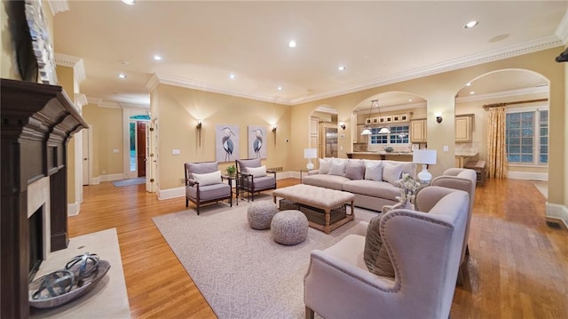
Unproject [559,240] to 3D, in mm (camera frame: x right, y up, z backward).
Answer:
(3650, -1070, -2852)

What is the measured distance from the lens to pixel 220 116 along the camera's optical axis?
6180 mm

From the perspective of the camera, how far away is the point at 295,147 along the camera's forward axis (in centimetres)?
803

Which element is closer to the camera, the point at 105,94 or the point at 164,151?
the point at 164,151

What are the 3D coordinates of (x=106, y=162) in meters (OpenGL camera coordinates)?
(-6.40, -0.10, -7.78)

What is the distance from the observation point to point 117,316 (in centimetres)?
155

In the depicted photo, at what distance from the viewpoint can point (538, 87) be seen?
6578 millimetres

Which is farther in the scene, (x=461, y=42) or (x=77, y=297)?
(x=461, y=42)

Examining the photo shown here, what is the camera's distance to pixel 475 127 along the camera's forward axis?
25.5 ft

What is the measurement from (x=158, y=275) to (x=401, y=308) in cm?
225

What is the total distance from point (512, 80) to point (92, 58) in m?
10.0

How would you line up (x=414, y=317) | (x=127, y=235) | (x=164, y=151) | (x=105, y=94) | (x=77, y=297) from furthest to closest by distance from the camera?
(x=105, y=94)
(x=164, y=151)
(x=127, y=235)
(x=77, y=297)
(x=414, y=317)

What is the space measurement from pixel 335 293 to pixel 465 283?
164 centimetres

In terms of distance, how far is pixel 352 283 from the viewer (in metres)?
1.20

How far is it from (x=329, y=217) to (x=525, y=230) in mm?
2880

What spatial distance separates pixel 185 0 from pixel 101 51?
2416 millimetres

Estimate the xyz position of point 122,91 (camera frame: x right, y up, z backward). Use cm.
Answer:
(-478, 203, -638)

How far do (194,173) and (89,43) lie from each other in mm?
2742

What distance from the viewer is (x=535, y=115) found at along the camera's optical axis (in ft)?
22.9

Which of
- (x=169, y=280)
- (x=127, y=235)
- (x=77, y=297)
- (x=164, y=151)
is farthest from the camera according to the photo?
(x=164, y=151)

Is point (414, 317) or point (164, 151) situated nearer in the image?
point (414, 317)

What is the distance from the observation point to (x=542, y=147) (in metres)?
7.04

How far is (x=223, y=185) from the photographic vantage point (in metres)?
4.46
